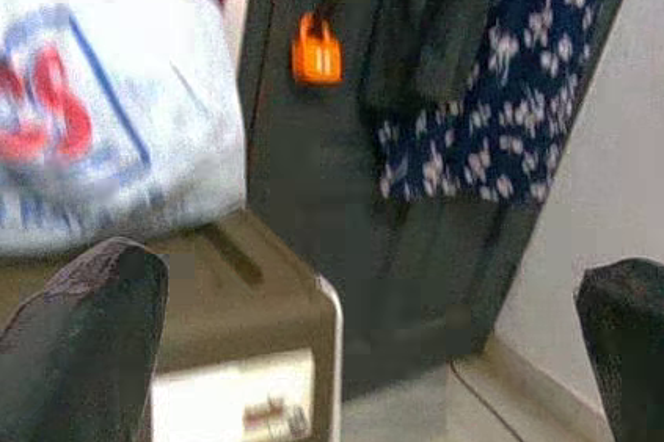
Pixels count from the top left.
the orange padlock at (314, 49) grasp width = 2.5 inches
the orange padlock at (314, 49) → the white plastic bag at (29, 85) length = 21.6 inches
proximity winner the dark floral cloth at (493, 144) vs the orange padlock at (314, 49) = the orange padlock
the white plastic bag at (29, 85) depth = 13.3 inches
